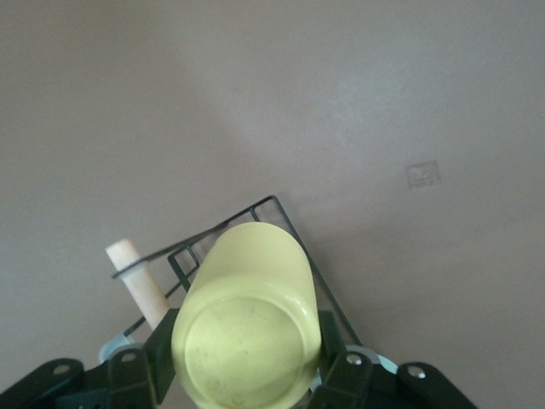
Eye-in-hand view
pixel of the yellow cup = x=247, y=327
